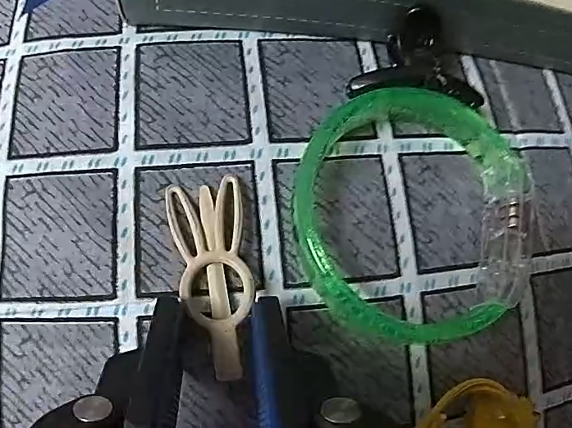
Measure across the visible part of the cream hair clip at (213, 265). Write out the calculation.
Actual size ≈ 5.4 cm
Opposite edges: (201, 187), (233, 381)
Size in pixels = √((233 − 201)² + (381 − 187)²) = 197 px
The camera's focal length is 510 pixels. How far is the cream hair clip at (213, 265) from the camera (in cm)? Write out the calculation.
Distance from the camera = focal length × actual size ÷ size in pixels = 510 × 5.4 ÷ 197 = 14.0 cm
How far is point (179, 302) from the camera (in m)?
0.120
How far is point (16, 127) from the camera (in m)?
0.151
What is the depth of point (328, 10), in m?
0.149
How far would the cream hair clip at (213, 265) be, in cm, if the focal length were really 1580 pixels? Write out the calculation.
Distance from the camera = focal length × actual size ÷ size in pixels = 1580 × 5.4 ÷ 197 = 43.3 cm
